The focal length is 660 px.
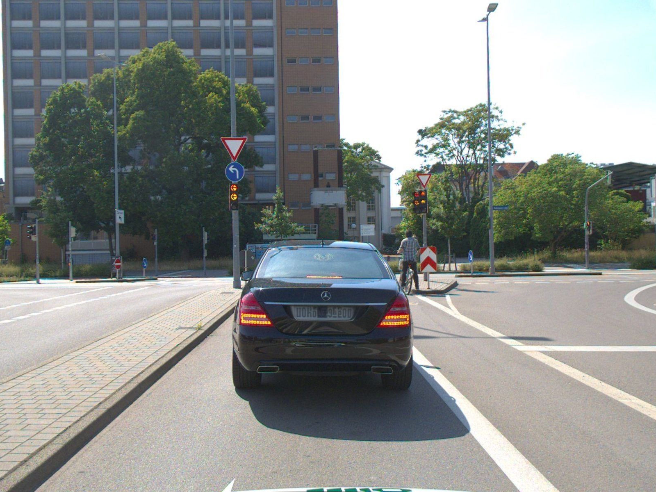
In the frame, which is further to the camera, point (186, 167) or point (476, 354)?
point (186, 167)

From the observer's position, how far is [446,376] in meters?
7.66

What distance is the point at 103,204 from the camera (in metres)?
55.0

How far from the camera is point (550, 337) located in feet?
36.2

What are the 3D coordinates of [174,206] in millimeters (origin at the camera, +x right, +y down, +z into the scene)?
(-13580, -3292, 58376)

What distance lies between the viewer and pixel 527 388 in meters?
7.02

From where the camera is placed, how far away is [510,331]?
11712 millimetres

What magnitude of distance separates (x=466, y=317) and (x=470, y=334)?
2623 mm

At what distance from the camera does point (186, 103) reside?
62.7m

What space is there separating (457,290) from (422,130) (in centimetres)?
5665

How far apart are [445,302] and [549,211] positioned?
35338 mm

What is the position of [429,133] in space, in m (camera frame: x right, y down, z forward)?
(11.76, -12.37, 76.34)

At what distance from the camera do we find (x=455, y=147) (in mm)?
77413

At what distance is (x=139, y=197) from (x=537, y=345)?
50734 mm

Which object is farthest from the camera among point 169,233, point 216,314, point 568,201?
point 169,233

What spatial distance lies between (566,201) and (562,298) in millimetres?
32918

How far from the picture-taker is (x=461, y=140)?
7355 cm

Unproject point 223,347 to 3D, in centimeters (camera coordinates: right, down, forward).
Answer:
(-152, 140, 960)

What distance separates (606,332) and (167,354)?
7583 mm

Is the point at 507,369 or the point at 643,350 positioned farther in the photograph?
the point at 643,350

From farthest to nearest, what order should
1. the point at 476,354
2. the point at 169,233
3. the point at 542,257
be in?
the point at 169,233 > the point at 542,257 > the point at 476,354

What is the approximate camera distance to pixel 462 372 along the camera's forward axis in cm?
785

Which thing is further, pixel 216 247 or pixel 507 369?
pixel 216 247
